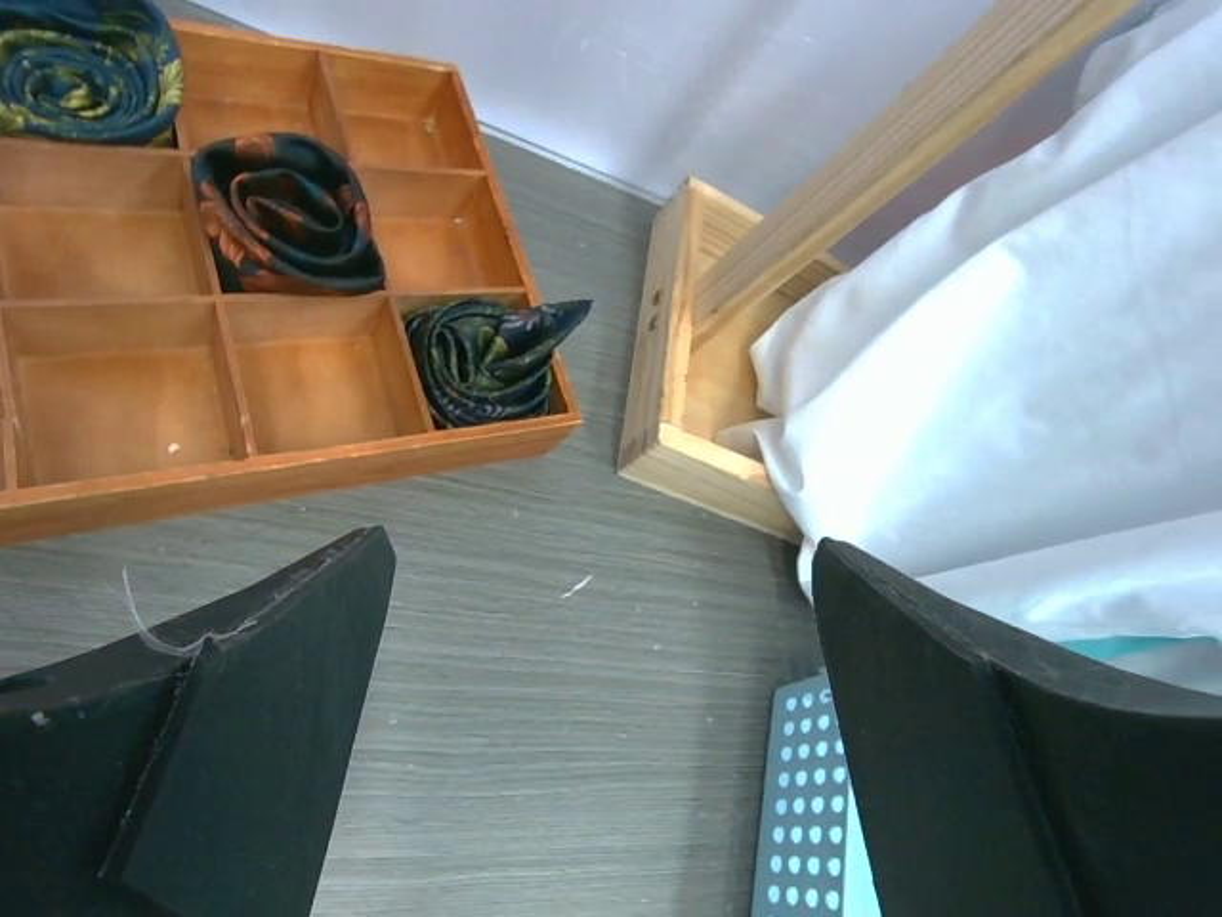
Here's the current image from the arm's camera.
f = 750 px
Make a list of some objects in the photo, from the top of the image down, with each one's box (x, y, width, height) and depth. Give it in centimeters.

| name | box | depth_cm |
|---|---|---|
| rolled patterned cloth | [0, 0, 183, 145] | 36.3 |
| white cloth | [722, 0, 500, 640] | 44.3 |
| wooden box | [619, 0, 519, 541] | 48.5 |
| wooden box | [0, 23, 580, 520] | 35.9 |
| rolled patterned cloth | [191, 134, 195, 162] | 37.9 |
| rolled patterned cloth | [405, 300, 187, 128] | 38.9 |
| light blue plastic basket | [752, 674, 126, 243] | 38.4 |

